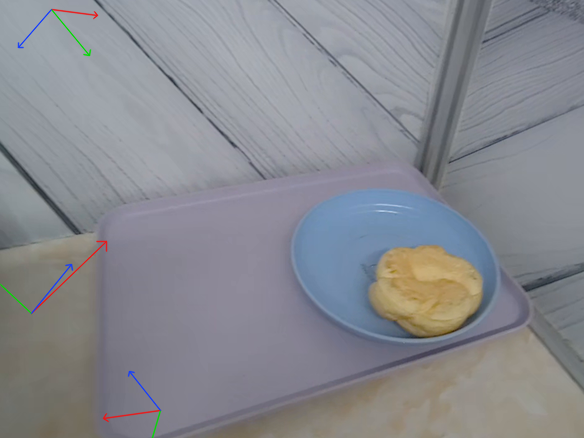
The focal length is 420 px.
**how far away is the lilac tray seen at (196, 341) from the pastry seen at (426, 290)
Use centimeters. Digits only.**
19.4

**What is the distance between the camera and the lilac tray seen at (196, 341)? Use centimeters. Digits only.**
34.4

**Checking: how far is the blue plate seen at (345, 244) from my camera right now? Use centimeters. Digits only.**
42.4

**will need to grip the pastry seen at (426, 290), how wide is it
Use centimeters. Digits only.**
8.5

